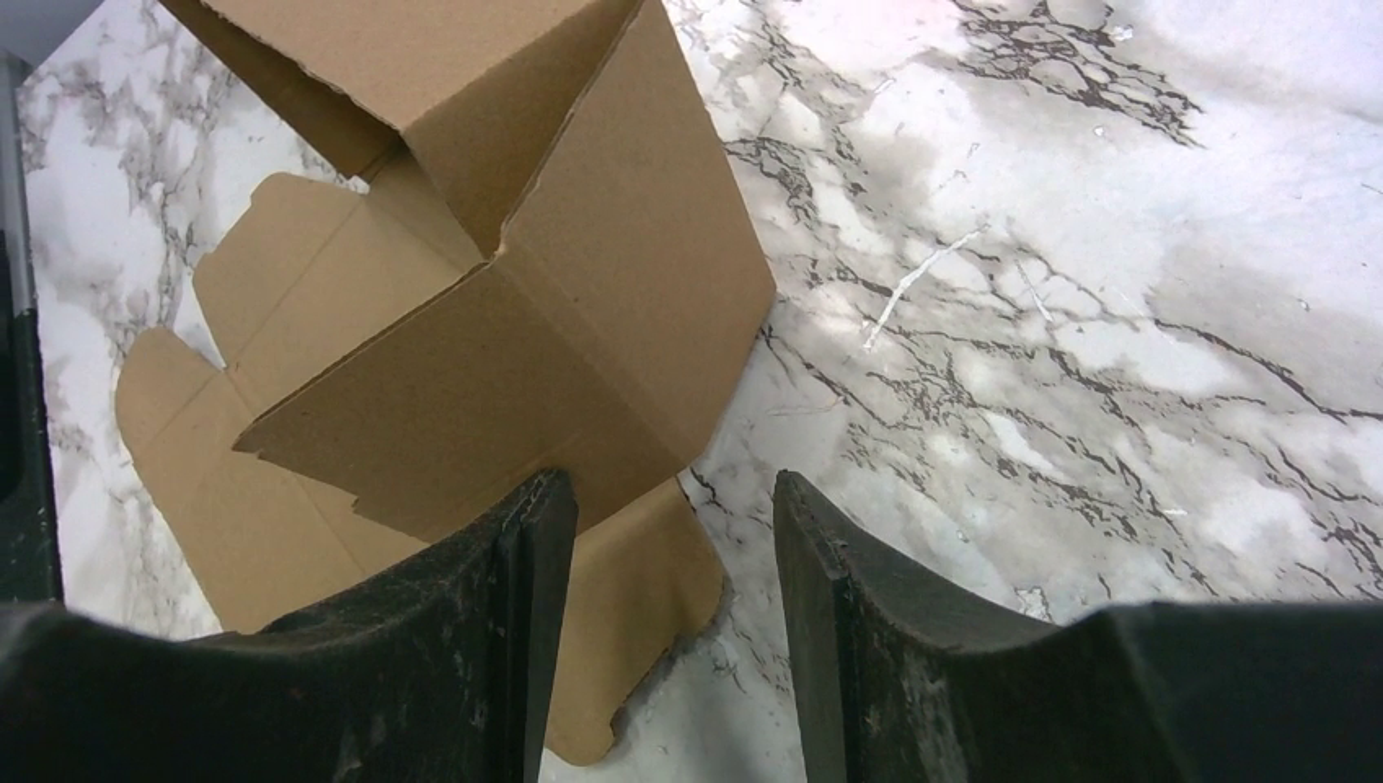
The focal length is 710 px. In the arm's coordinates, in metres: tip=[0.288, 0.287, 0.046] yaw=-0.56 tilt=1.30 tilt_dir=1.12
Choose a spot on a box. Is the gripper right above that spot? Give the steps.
Box: pixel (481, 322)
Going straight down, the gripper lands at: (671, 485)
Gap right in the image ≈ -0.006 m
Gap up in the image ≈ 0.012 m
Image right, in the arm's axes = (cos(yaw), sin(yaw)) = (cos(-0.56), sin(-0.56)) = (0.847, -0.531)
Image up, in the arm's axes = (-sin(yaw), cos(yaw)) = (0.531, 0.847)
Move = gap right × image right + gap up × image up = -0.006 × (0.847, -0.531) + 0.012 × (0.531, 0.847) = (0.001, 0.013) m
New position = tip + move = (0.288, 0.287) + (0.001, 0.013) = (0.289, 0.300) m
Distance to move = √(0.001² + 0.013²) = 0.013 m
Lined up (within 0.02 m)? 0.013 < 0.02, so yes
